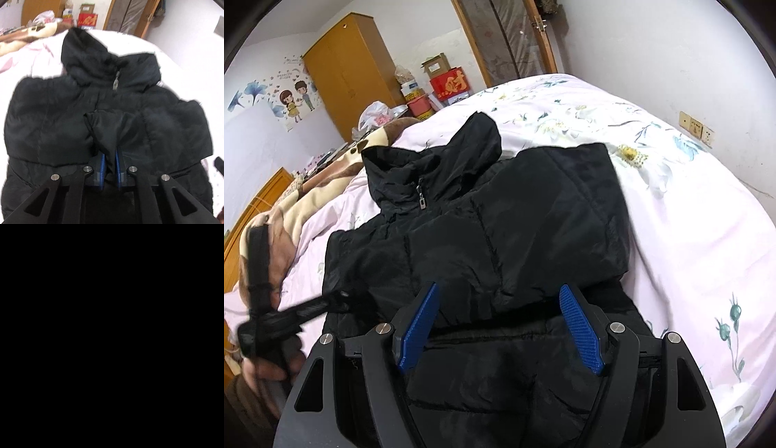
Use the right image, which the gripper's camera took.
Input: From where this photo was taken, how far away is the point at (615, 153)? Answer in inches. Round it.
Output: 10 inches
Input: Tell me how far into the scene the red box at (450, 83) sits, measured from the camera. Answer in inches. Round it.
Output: 76 inches
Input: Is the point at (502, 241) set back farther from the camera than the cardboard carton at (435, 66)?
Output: No
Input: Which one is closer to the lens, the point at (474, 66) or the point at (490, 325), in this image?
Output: The point at (490, 325)
